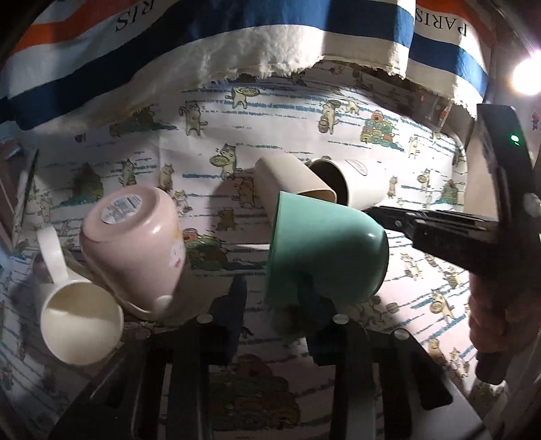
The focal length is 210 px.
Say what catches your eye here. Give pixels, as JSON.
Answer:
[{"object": "bright lamp", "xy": [527, 80]}]

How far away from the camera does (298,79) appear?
0.306 meters

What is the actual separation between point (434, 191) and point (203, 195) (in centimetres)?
47.8

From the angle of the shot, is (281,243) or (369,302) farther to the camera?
(369,302)

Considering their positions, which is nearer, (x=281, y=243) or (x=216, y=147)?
(x=281, y=243)

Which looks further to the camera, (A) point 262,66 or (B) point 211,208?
(B) point 211,208

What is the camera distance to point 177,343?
6.1 centimetres

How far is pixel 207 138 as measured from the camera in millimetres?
260

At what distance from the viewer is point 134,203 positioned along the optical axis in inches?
4.85

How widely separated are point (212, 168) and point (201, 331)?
0.247m

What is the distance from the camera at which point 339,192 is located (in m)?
0.232

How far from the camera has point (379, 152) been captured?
12.17 inches

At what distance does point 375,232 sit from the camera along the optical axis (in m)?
0.122

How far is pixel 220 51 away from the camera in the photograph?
12.6cm

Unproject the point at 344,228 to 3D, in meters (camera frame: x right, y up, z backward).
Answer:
(0.045, -0.002, -0.120)

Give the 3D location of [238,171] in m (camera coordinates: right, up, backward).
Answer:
(-0.045, 0.078, -0.290)

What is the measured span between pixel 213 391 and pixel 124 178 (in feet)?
0.976

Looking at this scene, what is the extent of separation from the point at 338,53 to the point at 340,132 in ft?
0.413
